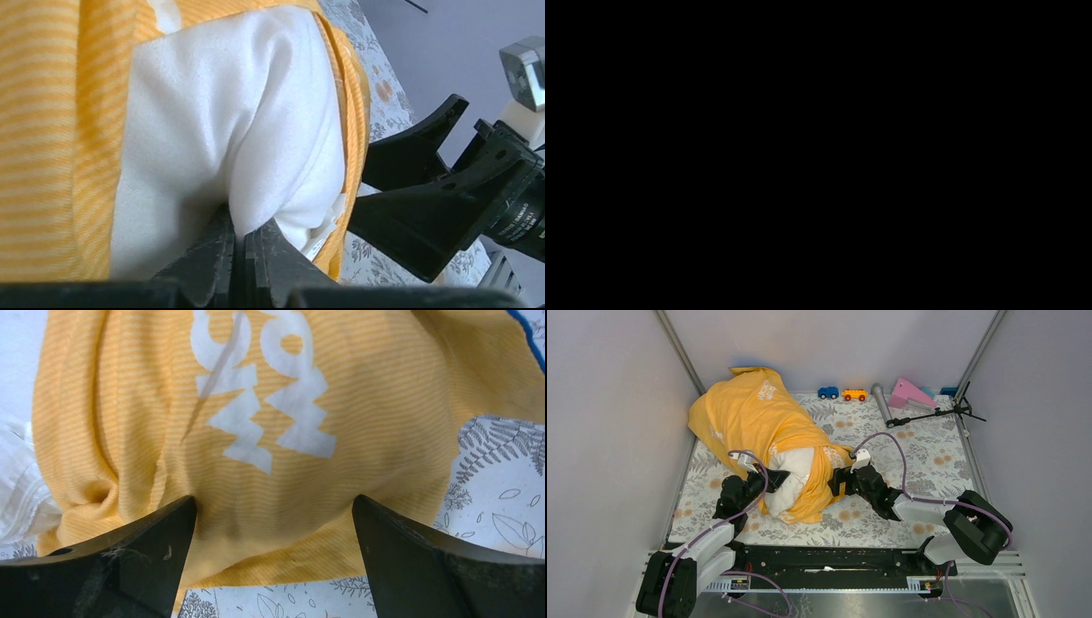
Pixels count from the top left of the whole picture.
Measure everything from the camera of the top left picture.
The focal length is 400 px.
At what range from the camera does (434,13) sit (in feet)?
2.635

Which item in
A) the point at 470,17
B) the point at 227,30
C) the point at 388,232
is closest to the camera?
the point at 227,30

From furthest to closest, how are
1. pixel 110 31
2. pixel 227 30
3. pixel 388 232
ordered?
pixel 388 232
pixel 227 30
pixel 110 31

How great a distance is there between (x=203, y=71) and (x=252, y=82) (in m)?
0.015

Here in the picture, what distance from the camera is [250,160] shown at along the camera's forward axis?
0.391 feet

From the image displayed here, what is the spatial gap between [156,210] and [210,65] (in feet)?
0.154

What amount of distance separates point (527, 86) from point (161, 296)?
293 mm

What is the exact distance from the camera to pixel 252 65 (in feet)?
0.416

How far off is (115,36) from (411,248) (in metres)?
0.229

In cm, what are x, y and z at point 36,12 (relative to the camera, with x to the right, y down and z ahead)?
(-6.0, -3.6, 9.9)

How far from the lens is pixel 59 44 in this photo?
3.90 inches

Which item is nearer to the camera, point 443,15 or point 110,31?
point 110,31

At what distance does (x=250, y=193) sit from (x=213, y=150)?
1.7 cm

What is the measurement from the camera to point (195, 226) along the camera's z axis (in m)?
0.121

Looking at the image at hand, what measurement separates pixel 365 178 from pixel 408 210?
0.102 meters

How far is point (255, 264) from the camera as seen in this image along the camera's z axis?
87 mm

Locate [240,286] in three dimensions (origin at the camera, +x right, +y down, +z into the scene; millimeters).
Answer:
(-8, 33, 99)

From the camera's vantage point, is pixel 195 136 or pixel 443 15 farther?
pixel 443 15

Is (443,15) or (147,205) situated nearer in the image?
(147,205)

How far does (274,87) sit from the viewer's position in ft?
0.422

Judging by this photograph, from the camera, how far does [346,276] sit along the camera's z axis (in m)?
0.407

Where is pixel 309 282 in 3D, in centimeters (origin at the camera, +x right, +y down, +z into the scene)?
(0.7, 2.5, 7.8)

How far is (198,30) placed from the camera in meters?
0.125
